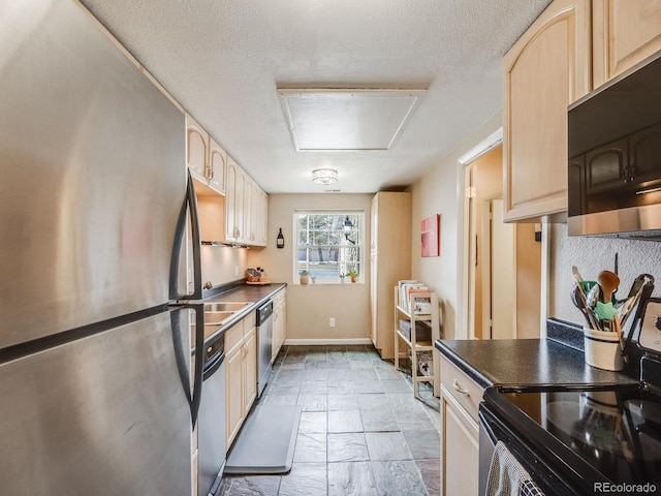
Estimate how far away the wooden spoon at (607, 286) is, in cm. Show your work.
Opposite edges: (608, 270), (608, 302)
Real span across the view: about 11.5 cm
Span in pixels = 302 - 270 = 32 px
Focal length: about 310 px
Distance from the camera = focal length * real span / span in pixels = 310 * 11.5 / 32 = 111.4 cm
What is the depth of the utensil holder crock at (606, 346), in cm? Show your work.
Opposite edges: (603, 331), (603, 370)
Real span across the view: about 13.8 cm
Span in pixels = 370 - 331 = 39 px
Distance from the camera = focal length * real span / span in pixels = 310 * 13.8 / 39 = 109.7 cm
